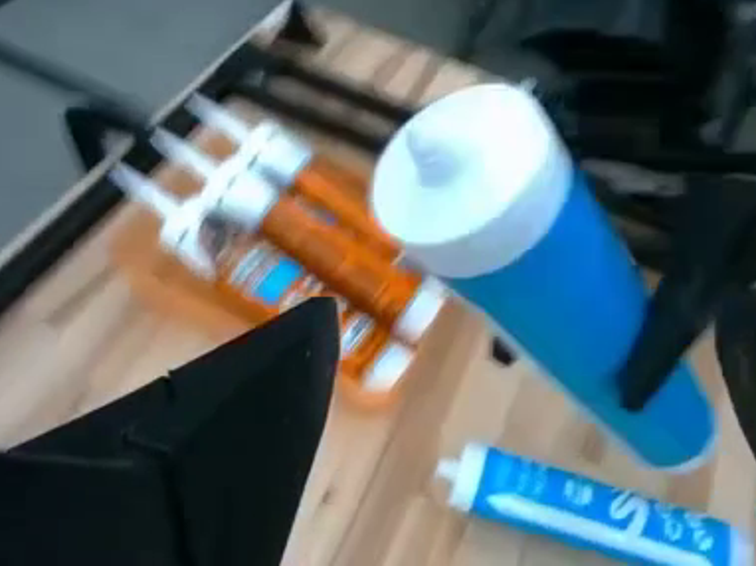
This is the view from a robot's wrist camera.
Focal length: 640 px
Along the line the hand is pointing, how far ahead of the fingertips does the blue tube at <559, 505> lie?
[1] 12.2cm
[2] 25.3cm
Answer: [2]
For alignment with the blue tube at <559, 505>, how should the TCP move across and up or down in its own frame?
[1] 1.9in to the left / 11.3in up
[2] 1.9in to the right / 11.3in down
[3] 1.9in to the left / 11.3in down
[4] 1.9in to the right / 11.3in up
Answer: [2]
